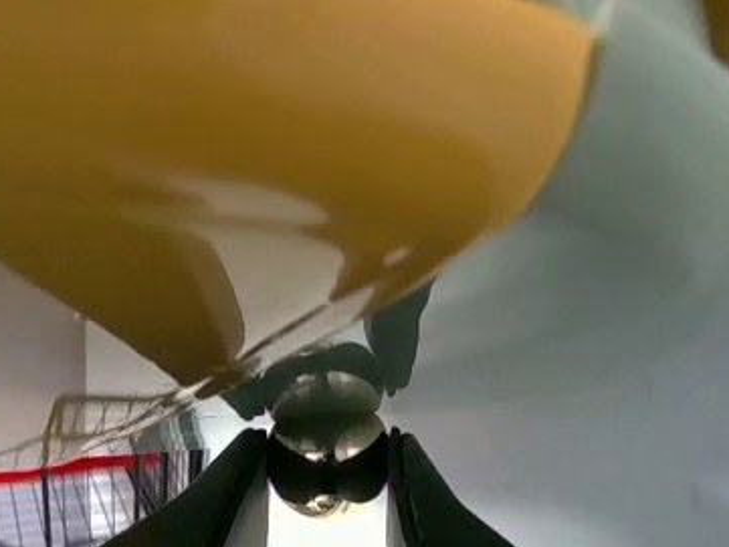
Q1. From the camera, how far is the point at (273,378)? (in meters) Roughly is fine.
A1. 0.13

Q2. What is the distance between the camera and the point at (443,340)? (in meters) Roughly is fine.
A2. 0.19

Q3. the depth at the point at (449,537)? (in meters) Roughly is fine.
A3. 0.09

